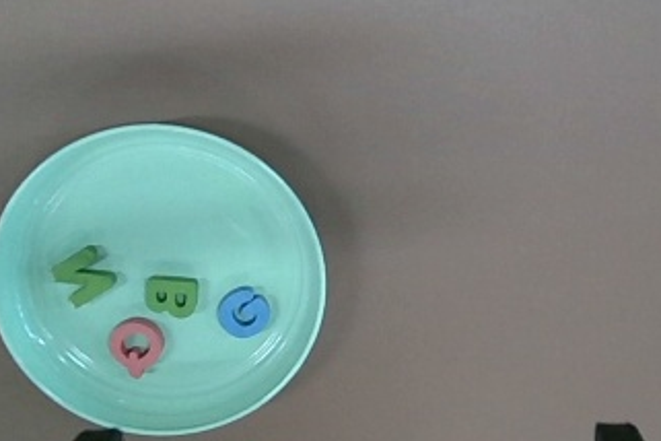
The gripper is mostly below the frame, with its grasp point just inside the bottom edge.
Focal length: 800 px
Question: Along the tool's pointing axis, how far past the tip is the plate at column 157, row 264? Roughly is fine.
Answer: Approximately 33 centimeters.

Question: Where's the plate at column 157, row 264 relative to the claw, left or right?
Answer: Left!

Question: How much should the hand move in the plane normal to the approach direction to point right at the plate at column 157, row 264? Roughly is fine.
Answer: 15 centimeters left, 5 centimeters down.

